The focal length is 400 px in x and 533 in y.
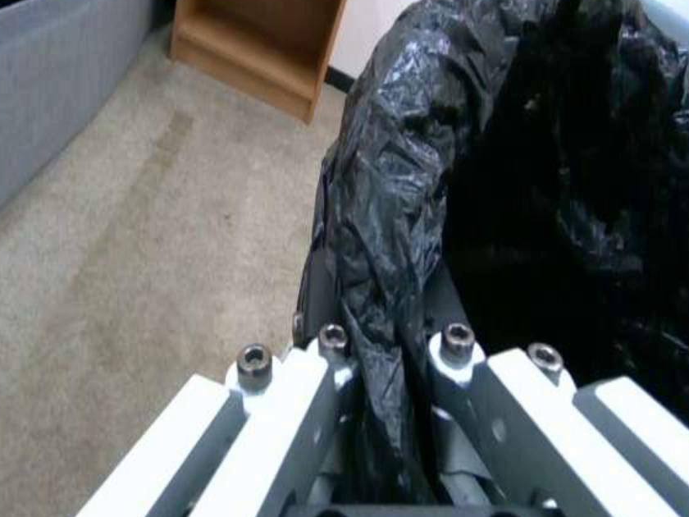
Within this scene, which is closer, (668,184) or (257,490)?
(257,490)

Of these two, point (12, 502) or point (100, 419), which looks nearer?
point (12, 502)

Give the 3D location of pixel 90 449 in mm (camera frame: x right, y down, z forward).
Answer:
(-269, 151, 418)

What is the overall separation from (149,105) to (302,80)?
0.419 meters

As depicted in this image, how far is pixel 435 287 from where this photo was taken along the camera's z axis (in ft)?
0.356

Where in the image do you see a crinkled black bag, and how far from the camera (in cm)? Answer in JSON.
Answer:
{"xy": [531, 154], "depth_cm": 18.7}

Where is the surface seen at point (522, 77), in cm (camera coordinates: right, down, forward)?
(7.2, -5.5, 16.3)

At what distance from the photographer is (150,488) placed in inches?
2.58

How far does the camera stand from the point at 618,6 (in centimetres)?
15.9

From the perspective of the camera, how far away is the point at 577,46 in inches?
6.53

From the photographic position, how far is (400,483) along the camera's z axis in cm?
9.1

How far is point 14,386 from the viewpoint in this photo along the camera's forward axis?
0.421m

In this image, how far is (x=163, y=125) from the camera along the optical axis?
32.37 inches

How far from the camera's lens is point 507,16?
0.140m

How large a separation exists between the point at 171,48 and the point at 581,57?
1.059 metres

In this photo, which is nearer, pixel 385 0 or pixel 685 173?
pixel 685 173

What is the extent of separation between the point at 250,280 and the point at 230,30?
0.708 meters

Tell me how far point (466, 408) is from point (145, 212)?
673mm
